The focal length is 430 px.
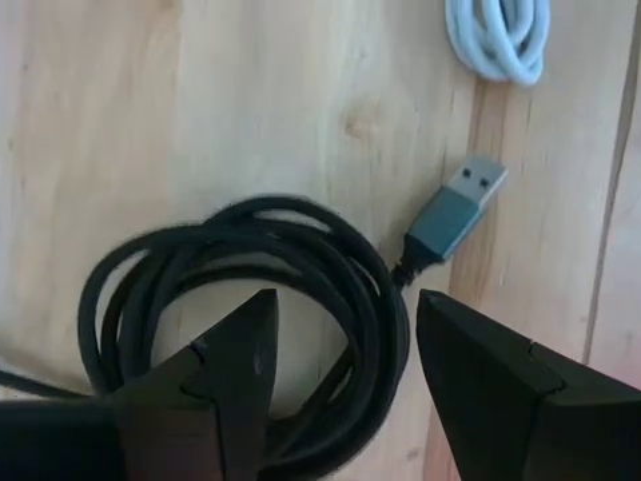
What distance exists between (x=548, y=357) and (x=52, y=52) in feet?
0.50

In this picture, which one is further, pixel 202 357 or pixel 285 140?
pixel 285 140

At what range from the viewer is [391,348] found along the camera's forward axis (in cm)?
12.2

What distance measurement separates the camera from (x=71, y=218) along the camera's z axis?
0.13 meters

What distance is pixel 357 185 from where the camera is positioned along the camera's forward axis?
130mm

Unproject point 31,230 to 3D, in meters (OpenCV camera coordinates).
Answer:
(-0.089, -0.003, 0.131)

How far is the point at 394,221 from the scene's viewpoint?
131 millimetres

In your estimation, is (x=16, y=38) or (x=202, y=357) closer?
(x=202, y=357)

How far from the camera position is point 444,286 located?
0.433ft

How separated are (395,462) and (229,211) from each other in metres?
0.09

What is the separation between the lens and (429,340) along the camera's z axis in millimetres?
96

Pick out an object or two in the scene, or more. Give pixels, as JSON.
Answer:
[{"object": "white coiled cable", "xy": [497, 34]}, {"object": "black coiled cable", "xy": [291, 233]}]

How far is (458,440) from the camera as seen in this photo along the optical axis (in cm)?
8.4

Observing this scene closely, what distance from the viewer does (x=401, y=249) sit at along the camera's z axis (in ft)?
0.43

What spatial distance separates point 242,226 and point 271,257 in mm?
15

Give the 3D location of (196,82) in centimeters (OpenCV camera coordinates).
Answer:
(-3.7, -4.7, 12.8)

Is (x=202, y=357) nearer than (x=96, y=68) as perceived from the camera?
Yes

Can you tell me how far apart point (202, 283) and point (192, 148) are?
0.133 ft
